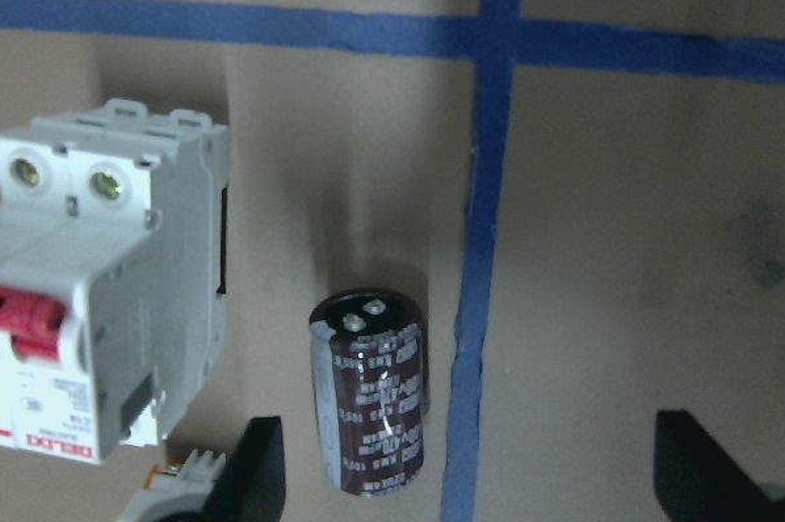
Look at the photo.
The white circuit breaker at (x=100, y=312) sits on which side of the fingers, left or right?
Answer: Left.
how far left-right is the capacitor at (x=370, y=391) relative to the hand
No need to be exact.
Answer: 1 inch to the left.
